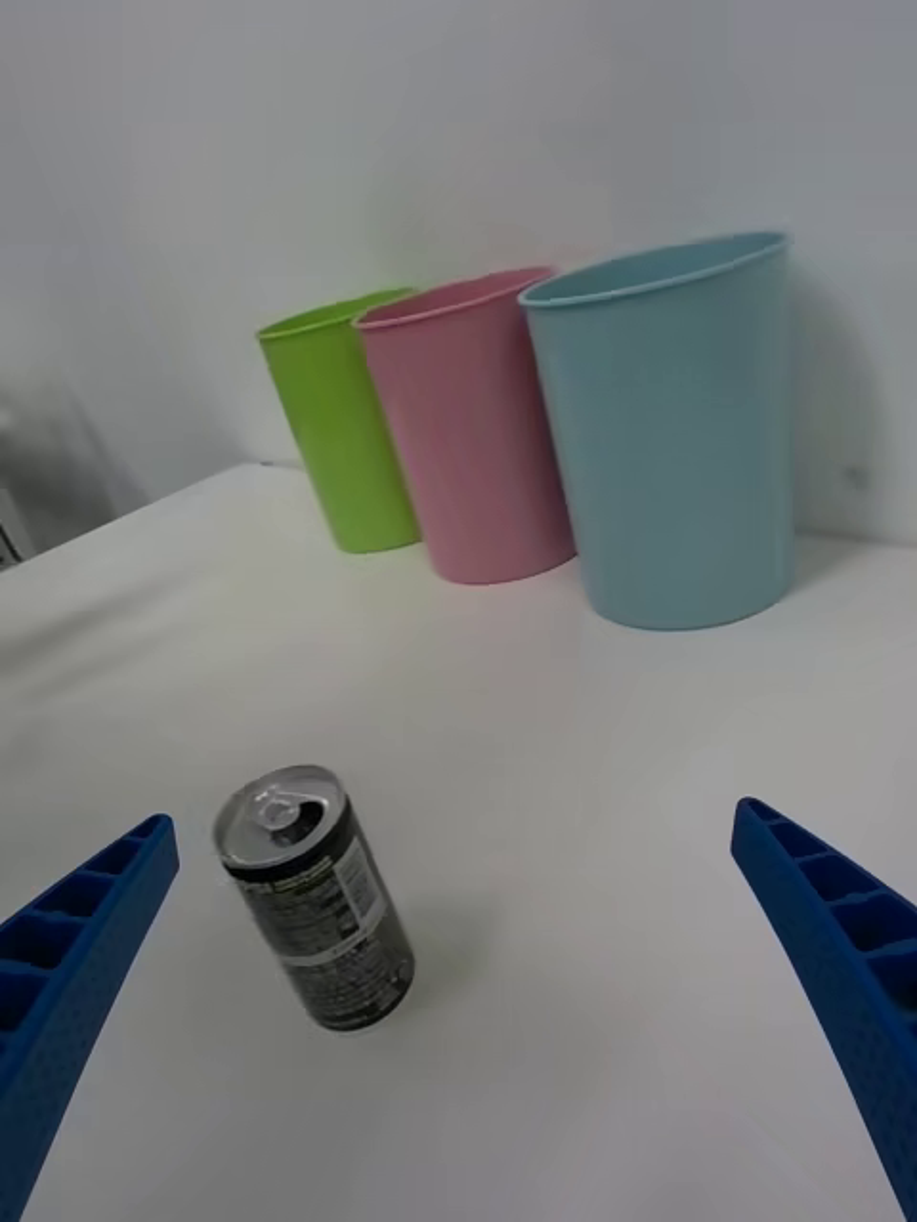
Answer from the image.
Estimate the small silver-grey aluminum can's real width, not how big it looks in the image.
Options: 0.048 m | 0.098 m

0.048 m

Need the farther of the pink bin @ column 469, row 430 and the small silver-grey aluminum can from the camera.
Options: the small silver-grey aluminum can | the pink bin

the pink bin

So how long's the small silver-grey aluminum can?
Options: 0.030 m | 0.113 m | 0.047 m | 0.073 m

0.113 m

How far away does the green bin @ column 344, row 411 sit from the point where this was shot?
Options: 0.351 m | 0.687 m

0.687 m

